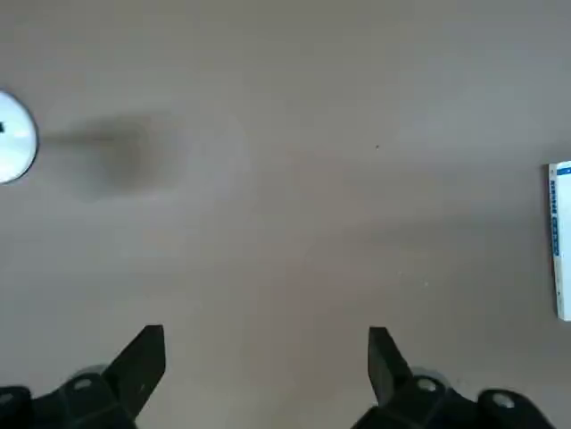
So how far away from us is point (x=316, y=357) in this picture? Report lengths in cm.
55.4 centimeters
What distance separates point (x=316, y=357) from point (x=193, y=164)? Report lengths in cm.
35.9 centimeters
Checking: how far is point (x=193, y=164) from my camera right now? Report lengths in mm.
516 millimeters
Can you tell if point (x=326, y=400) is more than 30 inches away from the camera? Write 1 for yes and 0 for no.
0
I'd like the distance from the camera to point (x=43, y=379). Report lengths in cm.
57.8 centimeters
